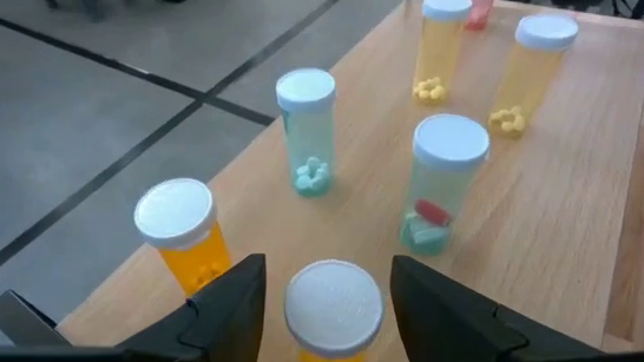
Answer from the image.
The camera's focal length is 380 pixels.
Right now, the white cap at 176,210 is 56 mm from the gripper tips.
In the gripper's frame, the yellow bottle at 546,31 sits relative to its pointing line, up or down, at 73 mm up.
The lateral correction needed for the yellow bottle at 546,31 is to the right.
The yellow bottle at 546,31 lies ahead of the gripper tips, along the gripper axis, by 107 mm.
